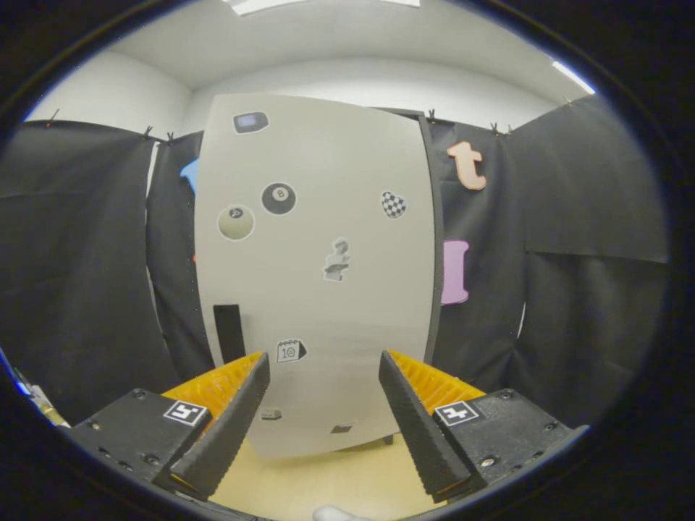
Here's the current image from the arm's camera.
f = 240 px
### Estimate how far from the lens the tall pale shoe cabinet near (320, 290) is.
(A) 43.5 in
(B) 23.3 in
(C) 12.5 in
(C)

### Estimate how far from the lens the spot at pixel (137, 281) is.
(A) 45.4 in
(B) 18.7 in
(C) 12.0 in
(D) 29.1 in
(D)

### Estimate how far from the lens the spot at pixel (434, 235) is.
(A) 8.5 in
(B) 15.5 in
(B)

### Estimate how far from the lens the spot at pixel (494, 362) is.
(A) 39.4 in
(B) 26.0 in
(A)

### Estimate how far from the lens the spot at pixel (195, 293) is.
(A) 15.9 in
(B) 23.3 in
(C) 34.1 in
(C)

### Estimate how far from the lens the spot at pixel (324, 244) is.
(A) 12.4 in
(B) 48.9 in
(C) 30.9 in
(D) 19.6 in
(A)

